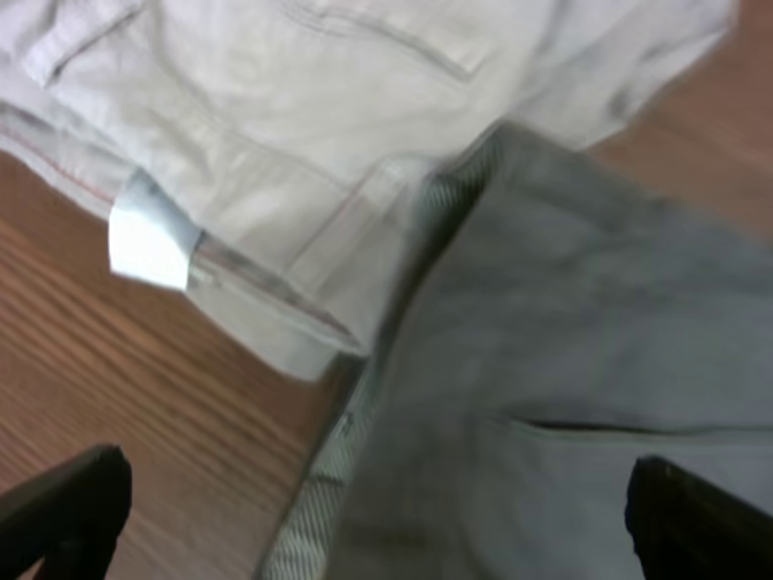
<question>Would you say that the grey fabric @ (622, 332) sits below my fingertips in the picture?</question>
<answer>No.</answer>
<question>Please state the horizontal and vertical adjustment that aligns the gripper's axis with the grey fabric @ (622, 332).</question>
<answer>Shift 10.5 cm right and 4.4 cm down.</answer>
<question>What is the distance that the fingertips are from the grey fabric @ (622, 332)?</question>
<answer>It's 16.9 cm.</answer>
